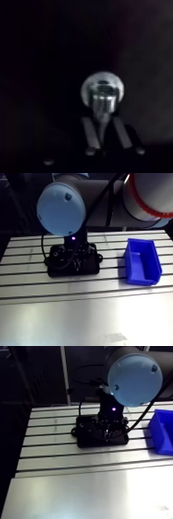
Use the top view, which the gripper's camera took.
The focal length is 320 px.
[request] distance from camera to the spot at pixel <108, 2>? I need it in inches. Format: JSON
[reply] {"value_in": 6.0}
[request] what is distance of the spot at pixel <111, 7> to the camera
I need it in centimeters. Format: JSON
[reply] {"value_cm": 15.4}
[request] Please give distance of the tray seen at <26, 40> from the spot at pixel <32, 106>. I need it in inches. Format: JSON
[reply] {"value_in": 1.5}
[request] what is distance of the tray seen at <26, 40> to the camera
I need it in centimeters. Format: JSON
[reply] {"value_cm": 15.5}
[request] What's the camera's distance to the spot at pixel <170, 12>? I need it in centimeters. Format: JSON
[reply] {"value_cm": 15.8}
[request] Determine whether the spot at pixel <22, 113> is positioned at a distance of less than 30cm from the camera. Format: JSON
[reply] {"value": true}
